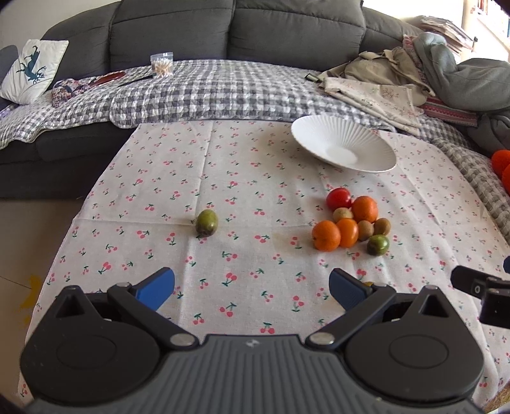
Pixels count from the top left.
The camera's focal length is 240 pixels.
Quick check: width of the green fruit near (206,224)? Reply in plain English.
Side to side, the width of the green fruit near (206,224) is about 27 millimeters.
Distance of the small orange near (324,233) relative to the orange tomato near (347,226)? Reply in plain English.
The actual distance between the orange tomato near (347,226) and the small orange near (324,233) is close to 38 millimeters.
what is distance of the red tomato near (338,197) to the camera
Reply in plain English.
From the lens, the red tomato near (338,197) is about 315 millimeters away.
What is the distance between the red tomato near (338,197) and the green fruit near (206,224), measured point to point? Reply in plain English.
Measured point to point, the red tomato near (338,197) and the green fruit near (206,224) are 182 millimeters apart.
